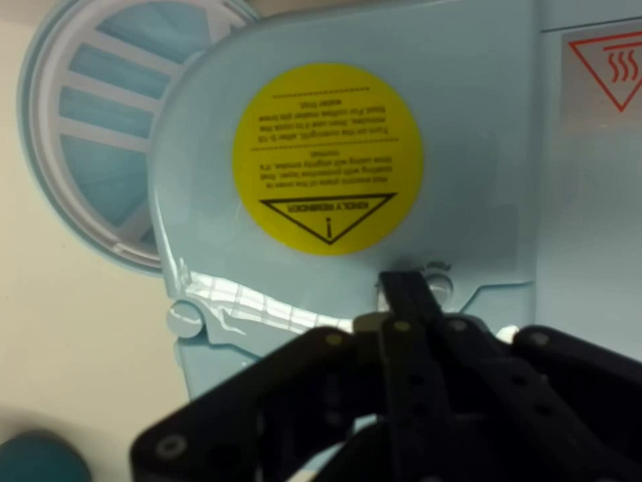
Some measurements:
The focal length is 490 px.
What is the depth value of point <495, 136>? The distance from the camera to point <495, 136> is 15.7cm.
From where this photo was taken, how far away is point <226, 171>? The estimated depth of point <226, 171> from the camera is 16.9cm.
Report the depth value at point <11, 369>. In camera coordinates, point <11, 369> has a depth of 47.0cm.
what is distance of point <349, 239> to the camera The camera is separated from point <349, 239> by 17.1cm.
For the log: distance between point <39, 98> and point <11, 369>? Straight-line distance, point <39, 98> to point <11, 369>: 38.4cm.
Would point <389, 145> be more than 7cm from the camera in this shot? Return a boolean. True
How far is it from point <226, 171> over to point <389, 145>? As the crow flies, point <226, 171> to point <389, 145> is 5.6cm.
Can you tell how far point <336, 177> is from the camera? The range from the camera to point <336, 177> is 16.5cm.
